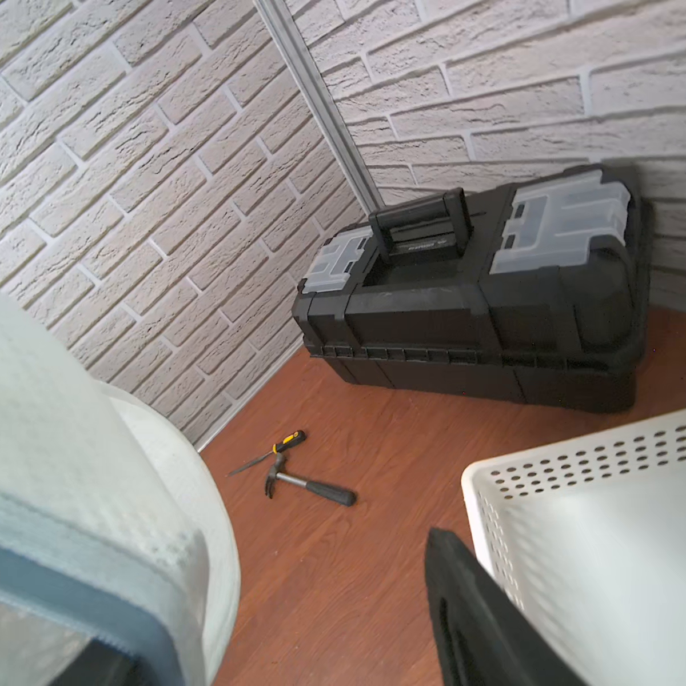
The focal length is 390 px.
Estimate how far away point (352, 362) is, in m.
0.583
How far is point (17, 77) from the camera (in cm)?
56.4
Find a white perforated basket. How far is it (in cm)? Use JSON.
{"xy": [682, 539], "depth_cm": 31.8}
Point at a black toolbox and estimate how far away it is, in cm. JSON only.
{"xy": [483, 294], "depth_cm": 38.1}
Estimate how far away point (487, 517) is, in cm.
35.4
